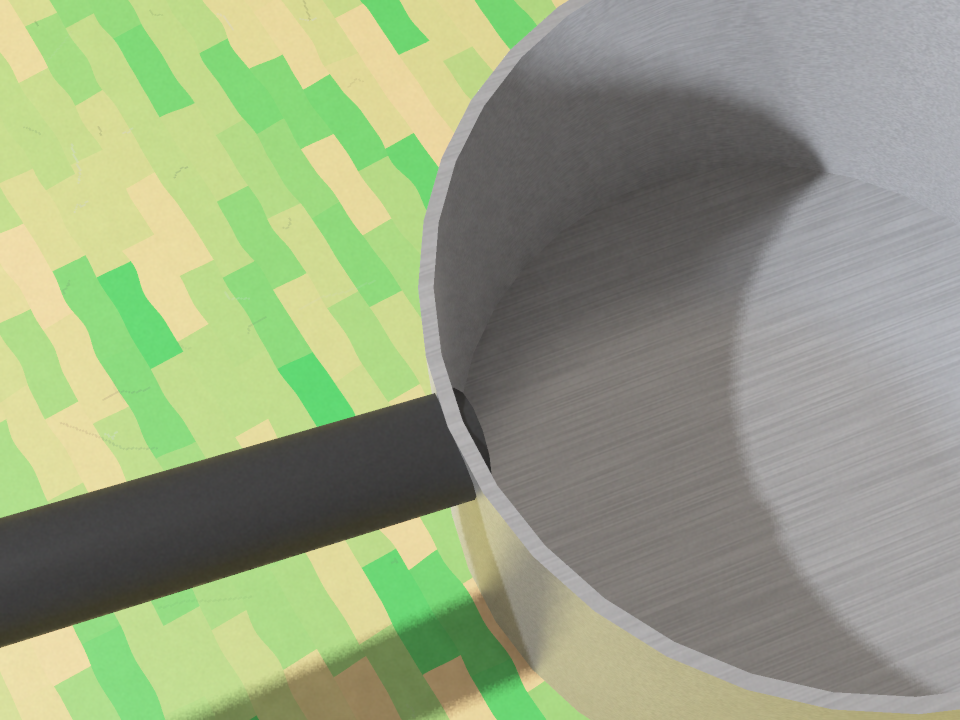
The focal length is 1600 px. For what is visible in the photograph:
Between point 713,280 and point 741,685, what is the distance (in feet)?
0.51

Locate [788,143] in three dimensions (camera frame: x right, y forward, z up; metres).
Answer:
(0.080, 0.415, 0.056)

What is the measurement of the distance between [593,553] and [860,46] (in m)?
0.14

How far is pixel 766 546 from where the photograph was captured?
0.38 m

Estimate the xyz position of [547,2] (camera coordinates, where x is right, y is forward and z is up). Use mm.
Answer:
(19, 453, 101)

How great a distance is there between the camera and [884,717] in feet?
0.92

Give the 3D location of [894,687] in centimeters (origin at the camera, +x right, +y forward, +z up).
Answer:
(9.5, 36.8, -7.5)

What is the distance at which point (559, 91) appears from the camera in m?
0.36

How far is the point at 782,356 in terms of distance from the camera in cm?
40.3

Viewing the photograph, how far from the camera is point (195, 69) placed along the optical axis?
0.44 m

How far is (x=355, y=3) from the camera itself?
0.45 metres

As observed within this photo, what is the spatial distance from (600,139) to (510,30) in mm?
73

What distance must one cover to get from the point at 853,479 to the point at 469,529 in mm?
104

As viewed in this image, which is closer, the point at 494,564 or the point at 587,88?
the point at 494,564

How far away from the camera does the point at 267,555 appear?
11.41 inches

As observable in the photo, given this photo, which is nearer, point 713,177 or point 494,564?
point 494,564

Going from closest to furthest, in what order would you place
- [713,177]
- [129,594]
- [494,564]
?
[129,594], [494,564], [713,177]

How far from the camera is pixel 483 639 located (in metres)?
0.38

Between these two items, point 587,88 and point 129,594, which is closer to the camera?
point 129,594

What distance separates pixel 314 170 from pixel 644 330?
100mm

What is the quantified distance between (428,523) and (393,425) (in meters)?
0.10

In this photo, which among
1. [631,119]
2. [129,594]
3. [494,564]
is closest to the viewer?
[129,594]

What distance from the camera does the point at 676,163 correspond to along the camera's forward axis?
1.372ft
